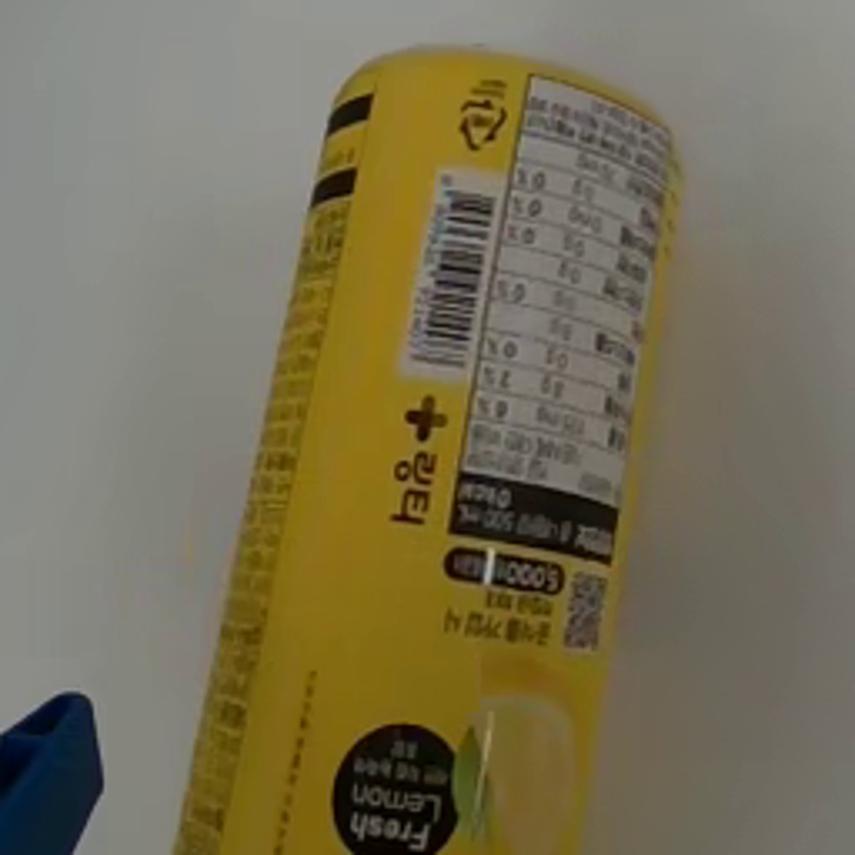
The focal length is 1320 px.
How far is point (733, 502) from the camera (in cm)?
24.4
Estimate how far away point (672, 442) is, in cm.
25.0
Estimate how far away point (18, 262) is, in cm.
30.0
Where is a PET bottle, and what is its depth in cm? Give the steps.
Position in the image: (419, 606)
Edges: (203, 702), (591, 776)
Size in pixels = √((591 − 203)² + (776 − 702)²) = 395 px
True size ≈ 6.1 cm
Depth = focal length × true size / size in pixels = 1320 × 6.1 / 395 = 20.4 cm
